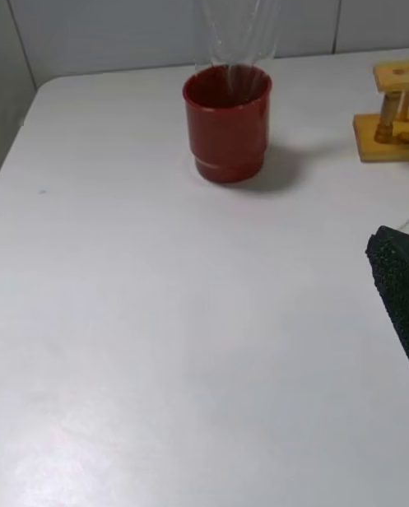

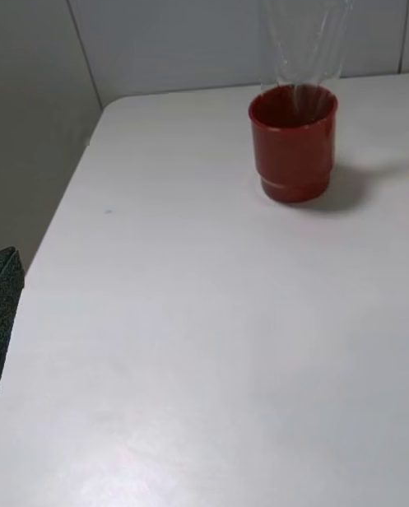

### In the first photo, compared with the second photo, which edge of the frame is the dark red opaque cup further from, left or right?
right

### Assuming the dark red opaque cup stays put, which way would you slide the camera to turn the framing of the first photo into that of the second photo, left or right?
left

